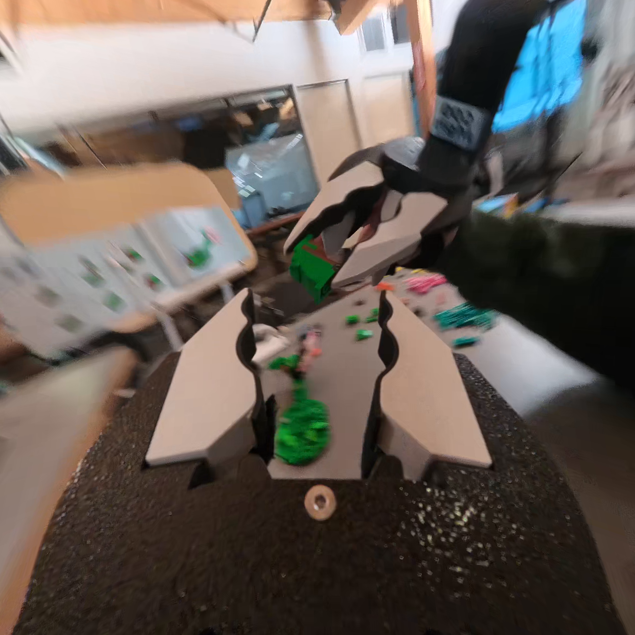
[request] How far is pixel column 467, row 107 from where the picture was taken, in centimetres? Round it.
[reply] Depth: 18 cm.
[request] Determine whether pixel column 524, row 374 is positioned farther from the camera than pixel column 305, row 101.
[reply] No.
[request] Depth estimate for pixel column 435, row 80, please. [centimetres] Round it.
[reply] That's 318 cm.
